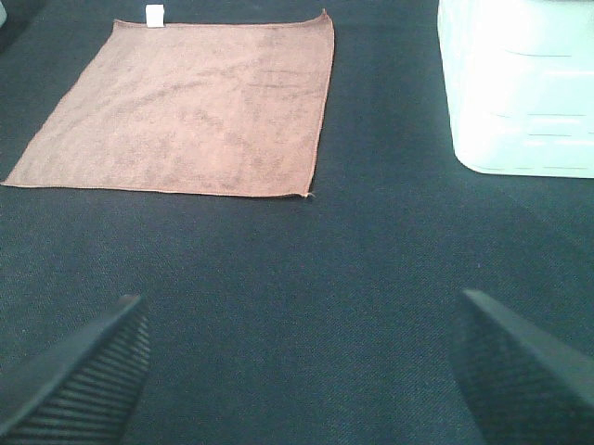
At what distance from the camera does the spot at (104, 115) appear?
0.557 m.
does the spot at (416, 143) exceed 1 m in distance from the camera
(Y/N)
N.
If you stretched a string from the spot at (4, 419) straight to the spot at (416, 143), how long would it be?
0.477 m.
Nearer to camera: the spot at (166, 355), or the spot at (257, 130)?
The spot at (166, 355).
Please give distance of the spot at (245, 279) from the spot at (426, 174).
0.212 m.
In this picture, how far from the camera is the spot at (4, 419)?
0.067 m.
